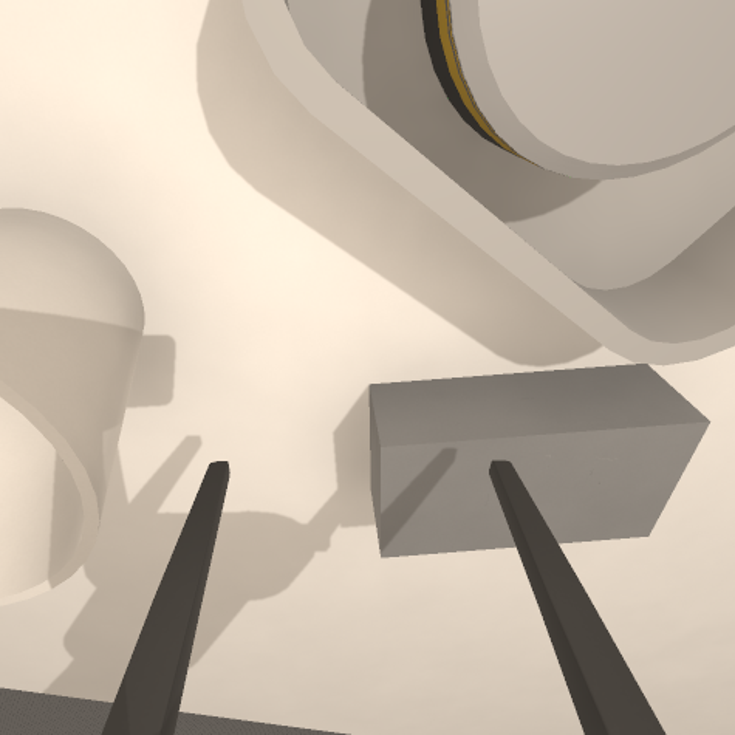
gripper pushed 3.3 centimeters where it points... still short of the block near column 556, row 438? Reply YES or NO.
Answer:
NO
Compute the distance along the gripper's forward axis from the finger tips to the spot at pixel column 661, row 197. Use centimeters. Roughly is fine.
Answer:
5 centimeters
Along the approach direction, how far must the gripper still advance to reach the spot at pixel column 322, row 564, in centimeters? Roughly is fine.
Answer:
5 centimeters
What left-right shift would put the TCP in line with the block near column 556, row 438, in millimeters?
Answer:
right: 68 millimeters
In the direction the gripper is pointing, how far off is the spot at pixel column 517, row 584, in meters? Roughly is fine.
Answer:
0.05 meters
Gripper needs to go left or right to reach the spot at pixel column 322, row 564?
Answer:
left
